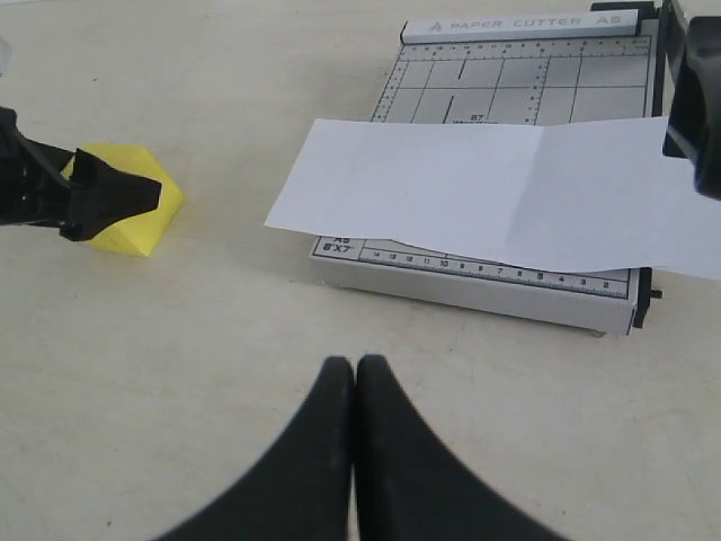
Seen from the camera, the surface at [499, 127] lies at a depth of 354 millimetres.
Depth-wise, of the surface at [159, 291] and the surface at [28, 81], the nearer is the surface at [159, 291].
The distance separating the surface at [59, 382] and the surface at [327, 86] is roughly 314 millimetres.
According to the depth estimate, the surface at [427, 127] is 373 millimetres from the camera.
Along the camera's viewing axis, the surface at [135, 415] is 347 millimetres out.
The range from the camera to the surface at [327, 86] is 496 millimetres.
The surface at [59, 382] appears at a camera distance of 380 millimetres.
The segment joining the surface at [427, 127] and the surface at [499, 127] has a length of 47 millimetres.
